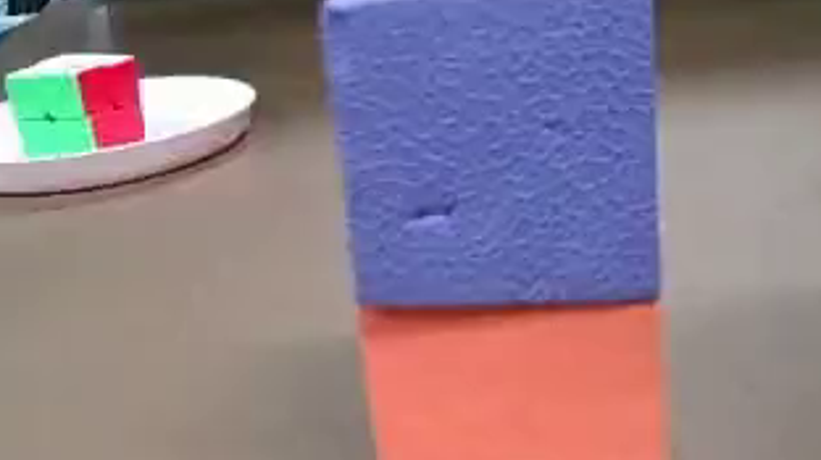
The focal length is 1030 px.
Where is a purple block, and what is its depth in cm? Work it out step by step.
Location: (493, 80)
Edge pixels: (338, 138), (653, 122)
Size in pixels = √((653 - 338)² + (138 - 122)²) = 315 px
Actual size ≈ 5.8 cm
Depth = focal length · actual size / size in pixels = 1030 · 5.8 / 315 = 19.0 cm
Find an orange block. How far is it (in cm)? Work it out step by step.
Location: (517, 416)
Edge pixels: (376, 439), (665, 435)
Size in pixels = √((665 - 376)² + (439 - 435)²) = 289 px
Actual size ≈ 6.0 cm
Depth = focal length · actual size / size in pixels = 1030 · 6.0 / 289 = 21.4 cm
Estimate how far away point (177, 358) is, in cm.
32.7
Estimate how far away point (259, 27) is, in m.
1.006
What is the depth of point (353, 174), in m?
0.195
